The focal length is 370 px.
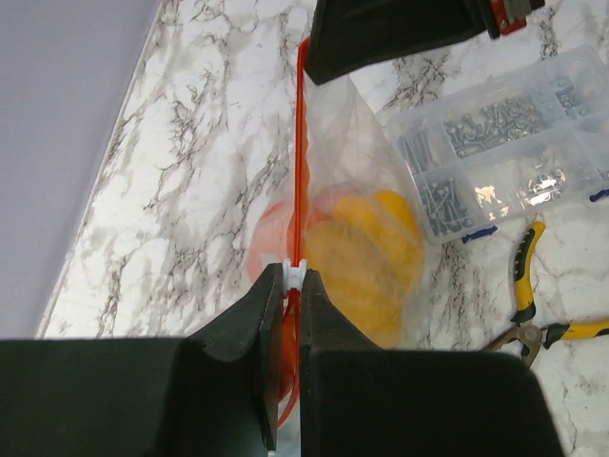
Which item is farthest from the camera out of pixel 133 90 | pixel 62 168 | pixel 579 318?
pixel 133 90

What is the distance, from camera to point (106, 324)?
428 millimetres

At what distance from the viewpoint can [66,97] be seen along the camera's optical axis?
1.427 feet

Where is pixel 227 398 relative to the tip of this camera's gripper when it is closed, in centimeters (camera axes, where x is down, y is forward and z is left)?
(0.4, -9.8, 0.4)

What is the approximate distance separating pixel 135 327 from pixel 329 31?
1.259 ft

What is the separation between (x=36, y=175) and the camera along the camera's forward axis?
419 mm

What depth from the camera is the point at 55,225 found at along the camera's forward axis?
0.451 metres

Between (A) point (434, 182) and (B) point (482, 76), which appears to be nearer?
(A) point (434, 182)

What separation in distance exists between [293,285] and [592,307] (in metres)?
0.332

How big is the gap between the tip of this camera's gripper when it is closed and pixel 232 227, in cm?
28.7

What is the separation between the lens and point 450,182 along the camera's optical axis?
0.370m

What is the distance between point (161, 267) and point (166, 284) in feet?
0.073

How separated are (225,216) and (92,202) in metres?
0.189

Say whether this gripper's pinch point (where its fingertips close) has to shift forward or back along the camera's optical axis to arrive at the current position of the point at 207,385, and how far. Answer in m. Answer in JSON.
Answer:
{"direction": "back", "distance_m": 0.107}

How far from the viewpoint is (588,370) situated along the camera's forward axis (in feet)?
1.050

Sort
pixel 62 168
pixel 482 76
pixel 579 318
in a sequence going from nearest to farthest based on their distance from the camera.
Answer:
pixel 579 318, pixel 482 76, pixel 62 168

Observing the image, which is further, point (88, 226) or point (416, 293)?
point (88, 226)

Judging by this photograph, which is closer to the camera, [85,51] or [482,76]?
[482,76]

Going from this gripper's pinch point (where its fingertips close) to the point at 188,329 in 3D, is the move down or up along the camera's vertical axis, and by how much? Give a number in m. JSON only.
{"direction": "down", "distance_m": 0.087}

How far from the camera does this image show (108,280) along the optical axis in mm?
442

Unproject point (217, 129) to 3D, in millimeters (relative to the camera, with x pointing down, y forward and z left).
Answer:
(-128, 460, 111)

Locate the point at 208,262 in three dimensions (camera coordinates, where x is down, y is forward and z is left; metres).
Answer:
(0.033, 0.419, 0.111)

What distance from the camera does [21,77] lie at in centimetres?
38.6

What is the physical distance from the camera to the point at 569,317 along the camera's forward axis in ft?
1.092

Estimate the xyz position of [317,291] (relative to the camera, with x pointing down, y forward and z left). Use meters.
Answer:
(0.018, 0.115, -0.003)

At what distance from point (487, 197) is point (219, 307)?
0.980ft

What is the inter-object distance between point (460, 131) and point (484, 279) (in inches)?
6.00
